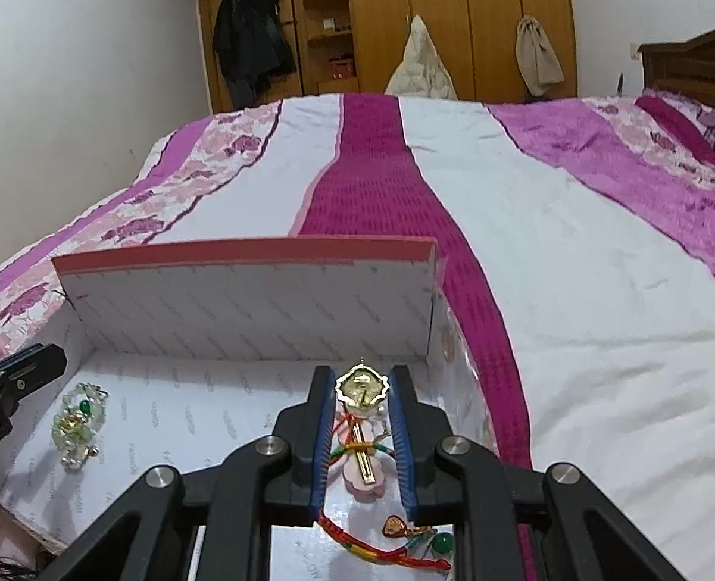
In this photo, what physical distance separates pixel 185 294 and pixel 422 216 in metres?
0.292

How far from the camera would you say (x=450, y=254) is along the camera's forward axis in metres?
0.330

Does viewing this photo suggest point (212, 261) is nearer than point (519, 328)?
Yes

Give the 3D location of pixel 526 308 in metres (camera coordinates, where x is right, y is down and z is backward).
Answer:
(0.122, 0.013, -0.245)

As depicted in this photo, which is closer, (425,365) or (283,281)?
(283,281)

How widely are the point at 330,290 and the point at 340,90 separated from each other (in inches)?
102.96

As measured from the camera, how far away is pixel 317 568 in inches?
4.58

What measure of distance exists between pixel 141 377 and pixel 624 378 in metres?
0.313

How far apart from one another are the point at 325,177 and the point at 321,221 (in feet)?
0.783

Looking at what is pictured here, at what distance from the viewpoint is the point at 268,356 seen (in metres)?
0.235

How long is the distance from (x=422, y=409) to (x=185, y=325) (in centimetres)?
18.6

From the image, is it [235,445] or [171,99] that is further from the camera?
[171,99]

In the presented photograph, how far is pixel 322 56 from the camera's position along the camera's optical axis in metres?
2.474

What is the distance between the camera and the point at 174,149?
39.75 inches

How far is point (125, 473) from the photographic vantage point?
0.151 meters

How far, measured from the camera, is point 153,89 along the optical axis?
1998 millimetres

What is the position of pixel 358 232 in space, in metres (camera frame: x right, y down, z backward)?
(0.001, -0.062, -0.390)

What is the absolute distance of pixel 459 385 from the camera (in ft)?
0.521

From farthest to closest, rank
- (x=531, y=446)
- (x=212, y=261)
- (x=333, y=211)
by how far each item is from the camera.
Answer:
(x=333, y=211) → (x=212, y=261) → (x=531, y=446)

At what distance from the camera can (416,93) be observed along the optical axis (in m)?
2.057

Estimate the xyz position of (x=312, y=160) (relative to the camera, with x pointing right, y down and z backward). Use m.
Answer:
(-0.101, -0.293, -0.786)

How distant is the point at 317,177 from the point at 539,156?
0.505 m

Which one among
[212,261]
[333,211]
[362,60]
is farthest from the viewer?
[362,60]
